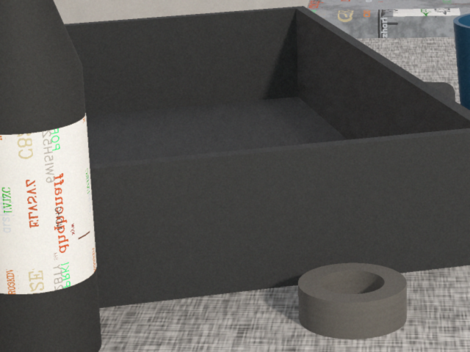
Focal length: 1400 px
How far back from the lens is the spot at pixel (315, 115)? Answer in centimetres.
Approx. 106.7 centimeters.
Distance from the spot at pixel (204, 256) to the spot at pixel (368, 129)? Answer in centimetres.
Approx. 25.7 centimeters.
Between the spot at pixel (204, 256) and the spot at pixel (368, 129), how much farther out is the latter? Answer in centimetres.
Approx. 22.2 centimeters.
